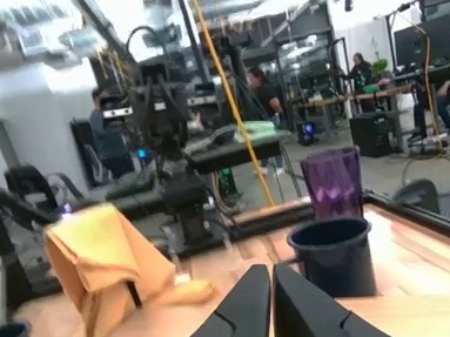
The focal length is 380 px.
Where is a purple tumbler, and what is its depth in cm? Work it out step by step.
Position in the image: (330, 168)
Edges: (308, 188), (360, 181)
Size in the image = √((360 − 308)² + (188 − 181)²) = 52 px
True size ≈ 7.6 cm
Distance = focal length × true size / size in the image = 380 × 7.6 / 52 = 55.5 cm
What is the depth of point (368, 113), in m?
5.105
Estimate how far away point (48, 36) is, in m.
4.588
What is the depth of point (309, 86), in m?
5.335
